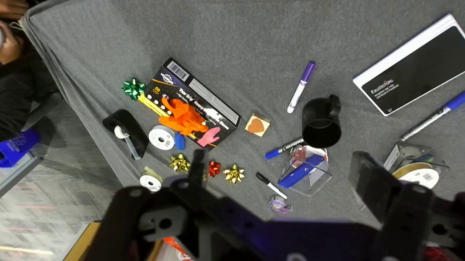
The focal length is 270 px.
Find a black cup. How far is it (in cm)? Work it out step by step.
Pixel: (322, 131)
Endpoints: (321, 98), (321, 148)
Span in the image = 148 - 98 = 50 px
True span ≈ 11.9 cm
Depth = focal length * true span / span in the image = 270 * 11.9 / 50 = 64.3 cm
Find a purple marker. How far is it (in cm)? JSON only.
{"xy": [310, 66], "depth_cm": 60.6}
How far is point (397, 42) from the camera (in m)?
0.55
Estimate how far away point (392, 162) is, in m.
0.67
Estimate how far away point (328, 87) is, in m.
0.64
